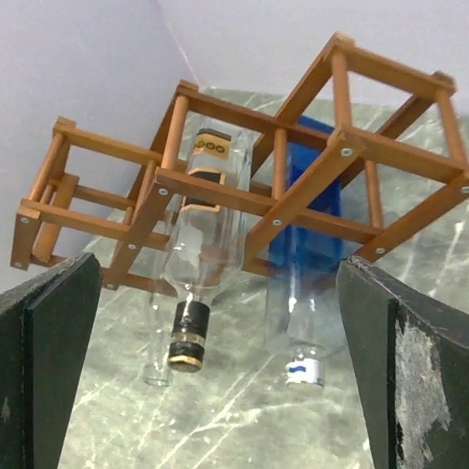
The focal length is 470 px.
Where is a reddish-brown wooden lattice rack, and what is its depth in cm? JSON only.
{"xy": [356, 148], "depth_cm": 33.3}
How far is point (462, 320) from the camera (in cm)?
9.1
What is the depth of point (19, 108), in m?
0.648
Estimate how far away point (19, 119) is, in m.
0.651
